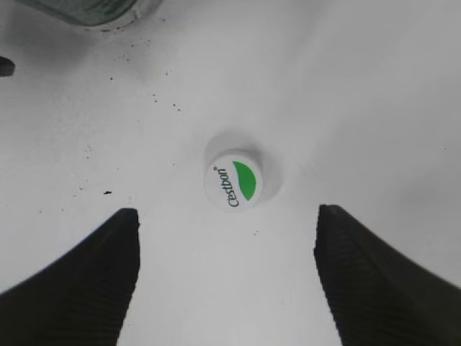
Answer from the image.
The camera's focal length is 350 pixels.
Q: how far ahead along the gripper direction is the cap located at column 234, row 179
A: That'd be 5.6 cm.
